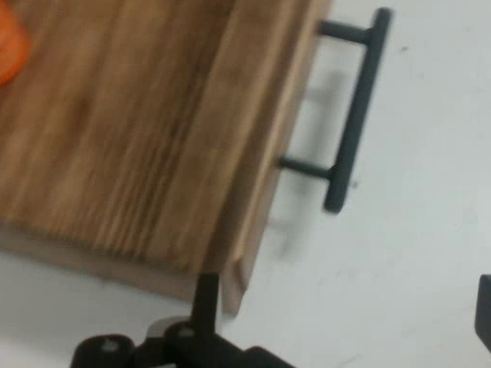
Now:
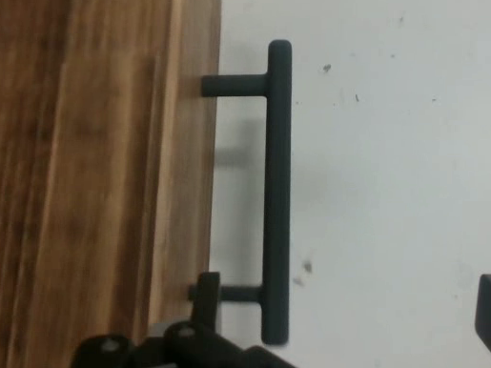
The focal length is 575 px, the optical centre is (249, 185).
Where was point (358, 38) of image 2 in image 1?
[433, 34]
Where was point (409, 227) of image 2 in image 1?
[440, 174]
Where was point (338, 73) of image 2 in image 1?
[412, 55]
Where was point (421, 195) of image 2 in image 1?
[454, 154]
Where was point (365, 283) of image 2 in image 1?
[398, 205]
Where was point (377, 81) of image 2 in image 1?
[439, 67]
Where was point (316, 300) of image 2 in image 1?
[357, 209]
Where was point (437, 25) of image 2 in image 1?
out of view
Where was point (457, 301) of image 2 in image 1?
[464, 233]
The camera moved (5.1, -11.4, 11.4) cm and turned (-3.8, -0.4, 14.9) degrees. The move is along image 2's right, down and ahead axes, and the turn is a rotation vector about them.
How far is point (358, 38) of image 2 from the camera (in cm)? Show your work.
Same point in image 1: (433, 34)
Lens distortion: small
Corrected for the turn = (433, 34) rotated by (3.8, 0.4, -14.9) degrees = (390, -52)
Disparity in y = -52 - 38 = -90 px
Pixels from centre = -52 - 185 = -237 px
Depth = (focal length * move down - pixels from centre * move ahead) / disparity = (575 * (-11.4) - (-237) * 11.4) / (-90) = (-6555 - (-2701.8)) / (-90) = -3853.2 / (-90) = 42.8 cm
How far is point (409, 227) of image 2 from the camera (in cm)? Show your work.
Same point in image 1: (440, 174)
Lens distortion: small
Corrected for the turn = (440, 174) rotated by (3.8, 0.4, -14.9) degrees = (431, 86)
Disparity in y = 86 - 227 = -141 px
Pixels from centre = 86 - 185 = -99 px
Depth = (focal length * move down - pixels from centre * move ahead) / disparity = (575 * (-11.4) - (-99) * 11.4) / (-141) = (-6555 - (-1128.6)) / (-141) = -5426.4 / (-141) = 38.5 cm
